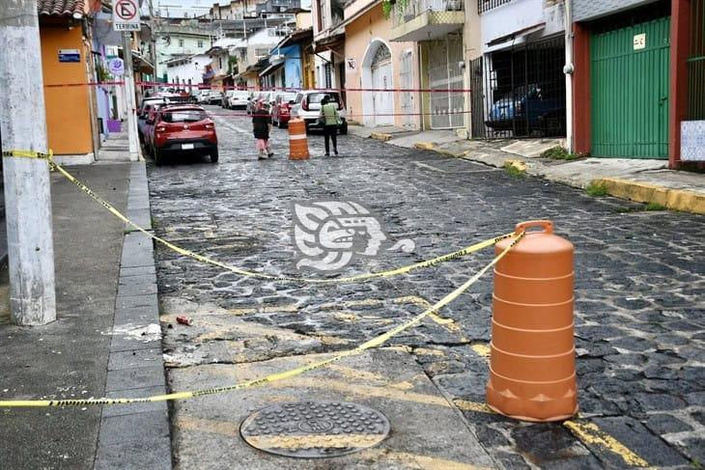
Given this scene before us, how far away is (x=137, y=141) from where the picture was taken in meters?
19.8

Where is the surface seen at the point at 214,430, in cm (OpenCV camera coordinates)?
(-72, 102, 403)

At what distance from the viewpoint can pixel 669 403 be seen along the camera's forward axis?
4.18 m

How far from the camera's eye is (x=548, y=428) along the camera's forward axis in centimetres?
393

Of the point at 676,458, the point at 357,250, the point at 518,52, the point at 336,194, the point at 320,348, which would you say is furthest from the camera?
the point at 518,52

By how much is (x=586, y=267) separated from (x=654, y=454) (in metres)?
3.90

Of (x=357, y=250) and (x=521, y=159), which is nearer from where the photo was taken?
(x=357, y=250)

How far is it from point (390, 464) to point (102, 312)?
3433 mm

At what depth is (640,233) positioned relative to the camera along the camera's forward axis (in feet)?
29.5

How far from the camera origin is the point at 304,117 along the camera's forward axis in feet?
98.3

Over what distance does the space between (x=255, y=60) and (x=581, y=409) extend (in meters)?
68.4

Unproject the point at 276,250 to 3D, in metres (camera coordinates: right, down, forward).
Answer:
(-0.86, 0.18, 8.80)

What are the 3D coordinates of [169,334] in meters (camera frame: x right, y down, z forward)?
(-1.37, 0.74, 5.79)

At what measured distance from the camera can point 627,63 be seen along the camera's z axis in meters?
14.6

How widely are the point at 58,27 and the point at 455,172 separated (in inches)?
387

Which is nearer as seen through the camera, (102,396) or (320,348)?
(102,396)

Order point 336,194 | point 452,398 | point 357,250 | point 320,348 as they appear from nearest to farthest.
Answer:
point 452,398, point 320,348, point 357,250, point 336,194

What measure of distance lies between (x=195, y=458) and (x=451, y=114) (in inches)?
909

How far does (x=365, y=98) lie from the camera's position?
35375 millimetres

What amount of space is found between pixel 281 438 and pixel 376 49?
31375mm

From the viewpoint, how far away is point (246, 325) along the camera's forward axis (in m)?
5.98

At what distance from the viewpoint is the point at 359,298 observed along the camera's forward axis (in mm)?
6680

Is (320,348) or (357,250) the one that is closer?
(320,348)
